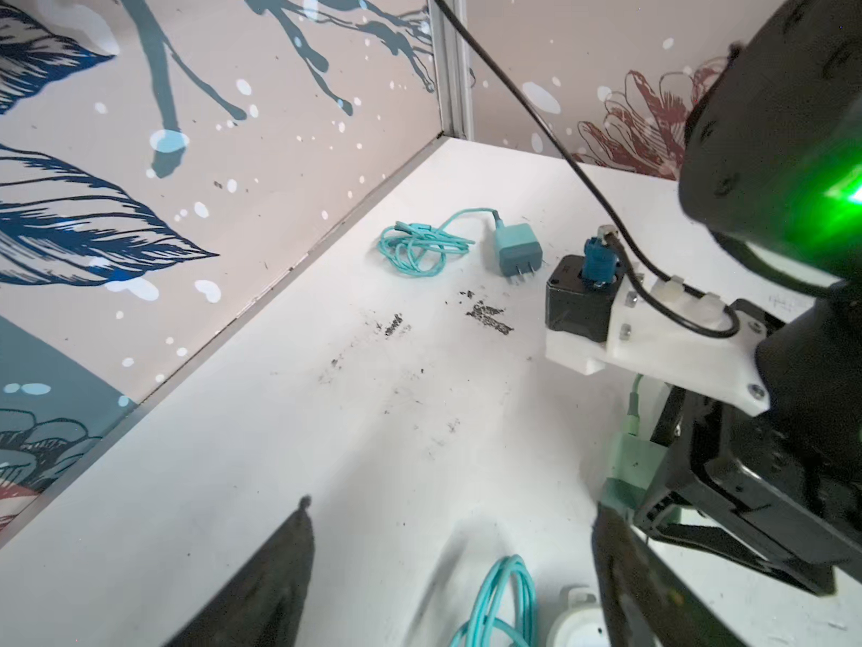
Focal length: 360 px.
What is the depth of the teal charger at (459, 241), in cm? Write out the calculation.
Real span ≈ 17.0 cm
Edges: (376, 243), (537, 241)
Span in the image = √((537 - 376)² + (243 - 241)²) = 161 px
Distance = focal length × real span / span in the image = 360 × 17.0 / 161 = 38.0 cm
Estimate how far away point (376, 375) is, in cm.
31.8
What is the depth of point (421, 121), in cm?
58.0
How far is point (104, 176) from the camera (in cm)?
29.1
